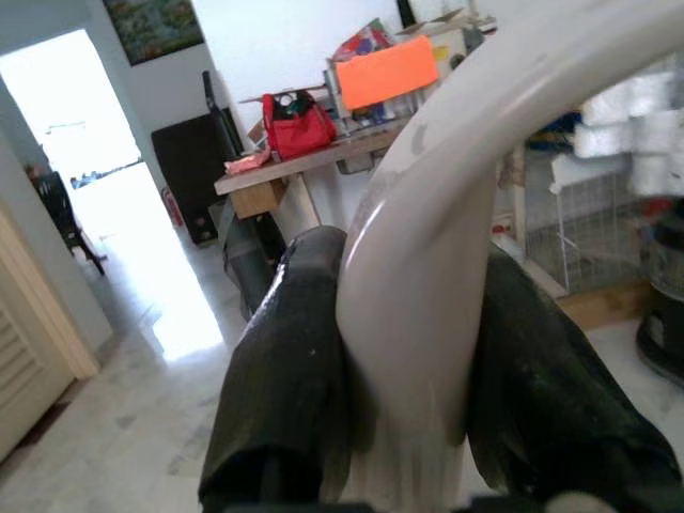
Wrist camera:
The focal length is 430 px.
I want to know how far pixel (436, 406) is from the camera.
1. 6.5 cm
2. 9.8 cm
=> 1. 6.5 cm
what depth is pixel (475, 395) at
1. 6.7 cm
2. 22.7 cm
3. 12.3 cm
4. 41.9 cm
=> 1. 6.7 cm
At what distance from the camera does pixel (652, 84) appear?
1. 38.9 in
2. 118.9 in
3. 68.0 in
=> 1. 38.9 in
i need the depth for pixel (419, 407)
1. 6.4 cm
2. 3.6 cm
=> 1. 6.4 cm
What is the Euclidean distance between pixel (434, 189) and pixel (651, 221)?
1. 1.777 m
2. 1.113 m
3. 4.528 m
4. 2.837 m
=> 2. 1.113 m
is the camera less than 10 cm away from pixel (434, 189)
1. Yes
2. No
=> 1. Yes
